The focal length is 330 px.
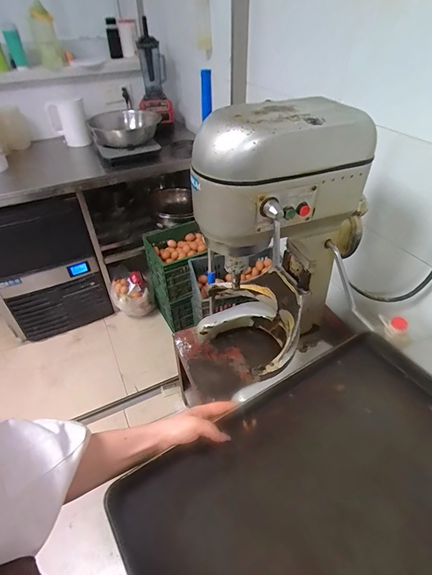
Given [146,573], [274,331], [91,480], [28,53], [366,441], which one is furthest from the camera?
[28,53]

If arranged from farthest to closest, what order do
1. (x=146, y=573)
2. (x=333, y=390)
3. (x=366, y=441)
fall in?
1. (x=333, y=390)
2. (x=366, y=441)
3. (x=146, y=573)

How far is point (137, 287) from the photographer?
182.2 centimetres

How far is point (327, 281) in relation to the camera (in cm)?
97.7

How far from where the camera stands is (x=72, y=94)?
1648mm

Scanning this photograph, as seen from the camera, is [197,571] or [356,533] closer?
[197,571]

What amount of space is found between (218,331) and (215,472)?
0.767m

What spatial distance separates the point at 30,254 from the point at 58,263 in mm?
132

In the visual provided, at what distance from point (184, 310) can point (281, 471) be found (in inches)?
52.16

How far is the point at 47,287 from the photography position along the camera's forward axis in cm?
164.3

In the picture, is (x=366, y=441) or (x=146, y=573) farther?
(x=366, y=441)

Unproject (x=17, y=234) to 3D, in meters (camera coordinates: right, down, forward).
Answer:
(-0.853, -0.229, 1.401)

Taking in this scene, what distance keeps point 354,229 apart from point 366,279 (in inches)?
12.76

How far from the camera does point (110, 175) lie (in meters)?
1.476

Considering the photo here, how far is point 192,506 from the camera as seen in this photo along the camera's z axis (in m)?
0.449

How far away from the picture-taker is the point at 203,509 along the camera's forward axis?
447 millimetres

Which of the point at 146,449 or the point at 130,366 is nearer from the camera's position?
the point at 146,449

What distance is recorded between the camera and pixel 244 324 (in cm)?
125.9

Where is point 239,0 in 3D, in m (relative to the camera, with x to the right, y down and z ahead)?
(0.099, -1.226, 1.392)

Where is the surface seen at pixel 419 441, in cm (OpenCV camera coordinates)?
(34.5, 26.1, 55.4)

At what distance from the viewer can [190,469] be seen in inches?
18.92

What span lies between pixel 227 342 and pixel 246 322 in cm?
10.4

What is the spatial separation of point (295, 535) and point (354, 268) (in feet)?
3.016
